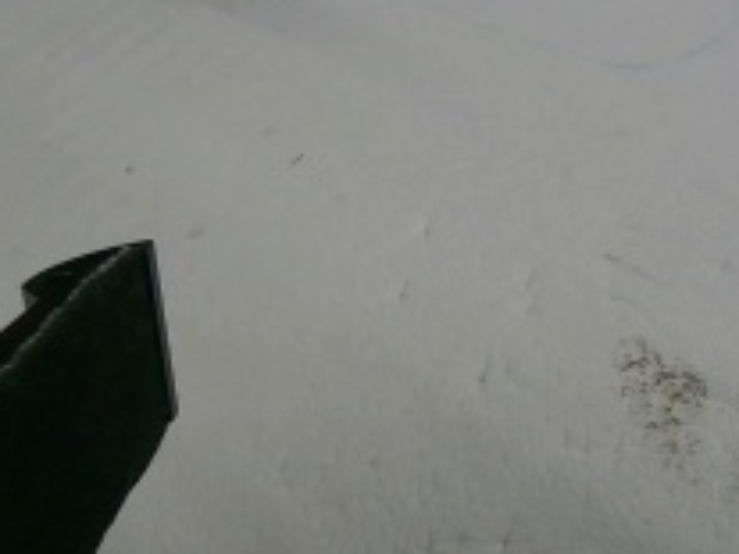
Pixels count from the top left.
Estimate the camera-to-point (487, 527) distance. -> 140 mm
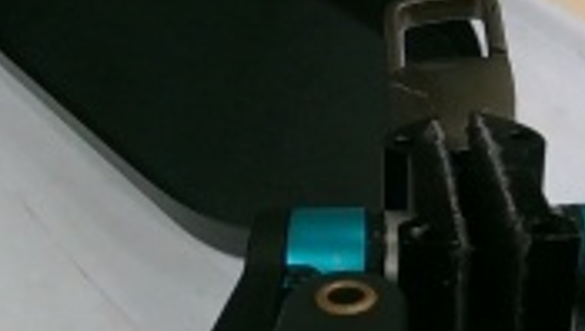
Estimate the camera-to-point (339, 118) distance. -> 320 mm
